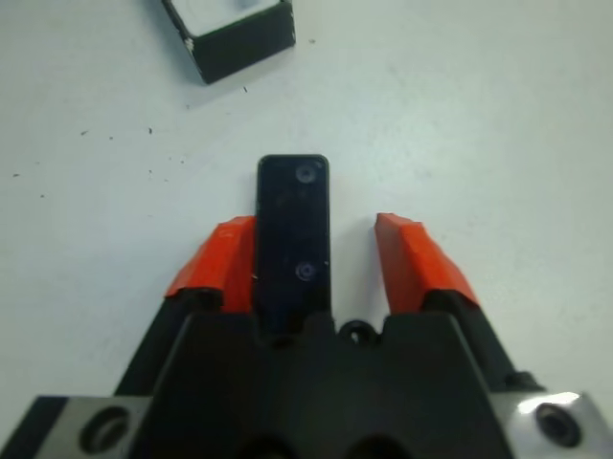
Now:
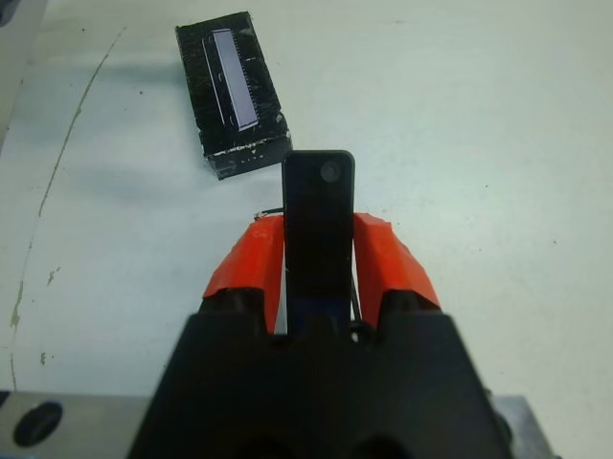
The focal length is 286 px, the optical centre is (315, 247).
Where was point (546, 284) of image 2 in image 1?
out of view
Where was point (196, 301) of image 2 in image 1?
[88, 41]
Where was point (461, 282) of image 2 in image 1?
out of view
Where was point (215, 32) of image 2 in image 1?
out of view
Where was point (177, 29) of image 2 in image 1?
out of view
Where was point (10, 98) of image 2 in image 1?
out of view
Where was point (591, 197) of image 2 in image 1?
out of view
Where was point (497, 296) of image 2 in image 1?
out of view
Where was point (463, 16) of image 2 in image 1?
out of view
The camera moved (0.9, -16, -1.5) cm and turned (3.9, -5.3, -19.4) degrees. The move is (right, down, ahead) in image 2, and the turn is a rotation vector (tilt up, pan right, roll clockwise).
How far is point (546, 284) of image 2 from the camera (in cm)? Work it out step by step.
In image 1: out of view, so can't triangulate
Depth ≈ 16.9 cm
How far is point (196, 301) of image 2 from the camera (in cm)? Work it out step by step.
In image 1: (88, 41)
Lens distortion: too large to triangulate
Depth ≈ 17.5 cm
